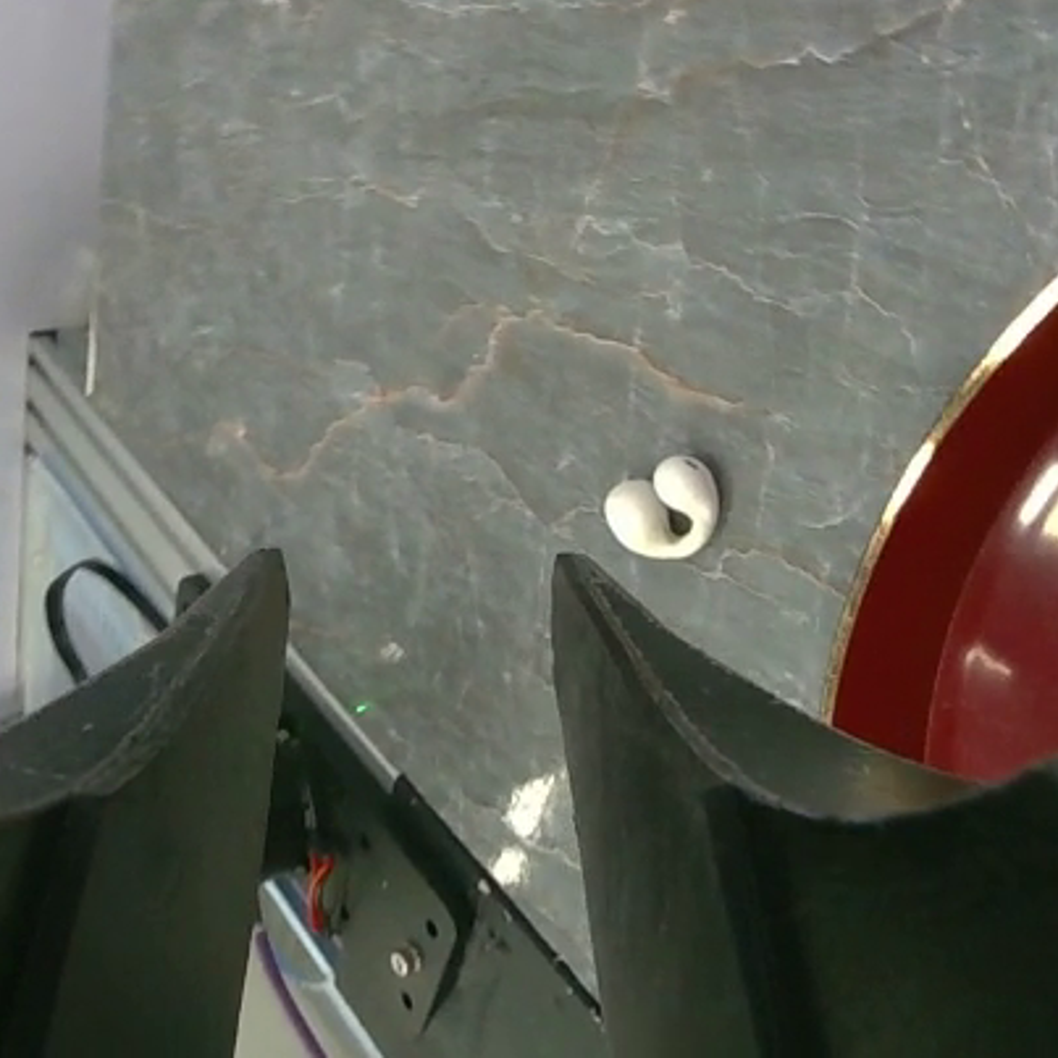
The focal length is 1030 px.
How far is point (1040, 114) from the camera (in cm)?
17.6
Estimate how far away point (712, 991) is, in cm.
6.6
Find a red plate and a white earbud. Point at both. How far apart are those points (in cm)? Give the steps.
Red plate: pixel (1006, 610), depth ≈ 18.8 cm
White earbud: pixel (639, 507), depth ≈ 24.5 cm
Difference in the image plane ≈ 5.9 cm
Depth difference = 24.5 − 18.8 = 5.7 cm
Total distance = √(difference in the image plane² + depth difference²) = √(5.9² + 5.7²) = 8.2 cm
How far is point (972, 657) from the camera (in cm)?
19.4
